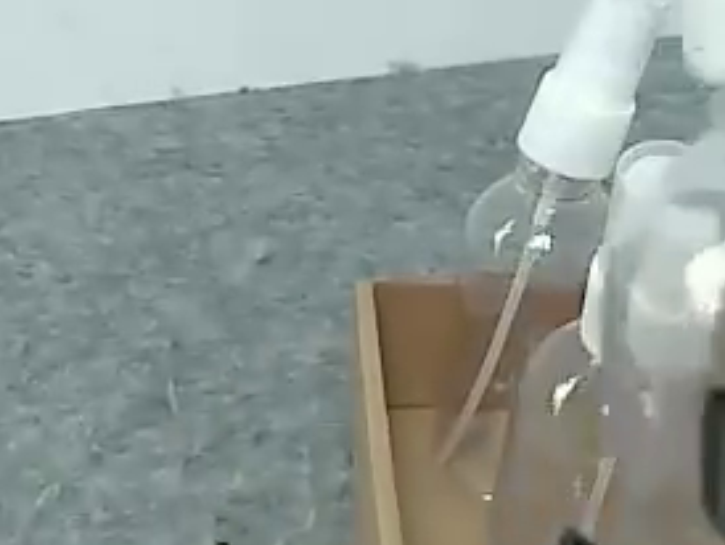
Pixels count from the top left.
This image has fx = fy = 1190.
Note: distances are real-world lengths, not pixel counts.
**Work out how far the spot at pixel x=281, y=228 is from the spot at pixel x=400, y=310. A rough figure will do.**
0.08 metres

**Find the distance between the spot at pixel x=281, y=228 and the camera. A rough figure will do.**
0.41 metres

**Tell me if the spot at pixel x=482, y=56 is farther away than the spot at pixel x=75, y=387. Return a boolean.**
True

**What is the distance between the camera and the spot at pixel x=157, y=358? A rough figure will do.**
0.35 metres

**Need depth of the spot at pixel x=400, y=310 from the camera. A rough figure will do.**
0.34 metres

**If you measured straight from the spot at pixel x=223, y=361 to the spot at pixel x=157, y=358 with a ruler, what would you get? A rough figure will do.**
0.02 metres

